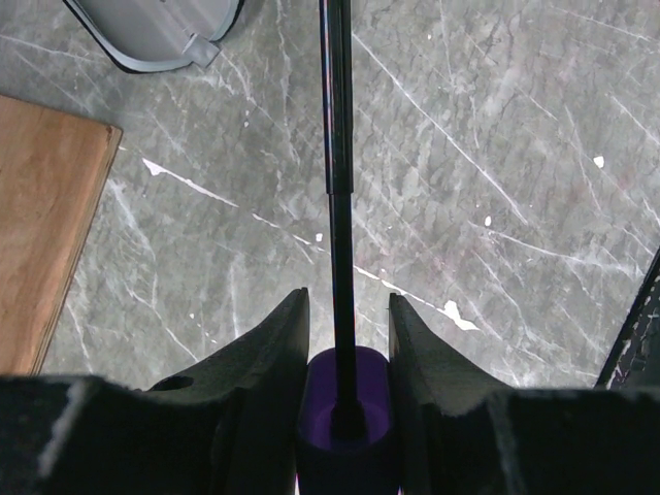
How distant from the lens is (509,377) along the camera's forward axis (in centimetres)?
34.7

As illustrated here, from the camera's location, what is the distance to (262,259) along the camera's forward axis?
389mm

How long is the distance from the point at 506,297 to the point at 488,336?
36 mm

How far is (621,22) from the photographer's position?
0.362 m

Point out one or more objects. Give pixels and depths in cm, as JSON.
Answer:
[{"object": "lavender handle", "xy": [343, 423], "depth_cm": 11.1}]

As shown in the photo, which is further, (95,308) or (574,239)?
(95,308)

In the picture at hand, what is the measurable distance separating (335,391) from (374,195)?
10.85 inches

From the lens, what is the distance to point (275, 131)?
1.312ft

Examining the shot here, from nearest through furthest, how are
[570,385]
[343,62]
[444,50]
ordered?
[343,62] < [570,385] < [444,50]

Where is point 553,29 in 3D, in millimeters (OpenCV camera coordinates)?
(195, -191, 371)

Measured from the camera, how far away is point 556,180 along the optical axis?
0.357 m

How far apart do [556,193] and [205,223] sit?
301 millimetres

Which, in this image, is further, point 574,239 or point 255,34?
point 255,34

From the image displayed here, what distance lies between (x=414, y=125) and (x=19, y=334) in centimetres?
38.4

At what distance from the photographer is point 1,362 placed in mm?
402

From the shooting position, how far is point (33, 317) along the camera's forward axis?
1.321 feet

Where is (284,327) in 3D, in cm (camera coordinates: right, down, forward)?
(-1.1, 1.9, 10.9)

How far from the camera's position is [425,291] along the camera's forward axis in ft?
1.197
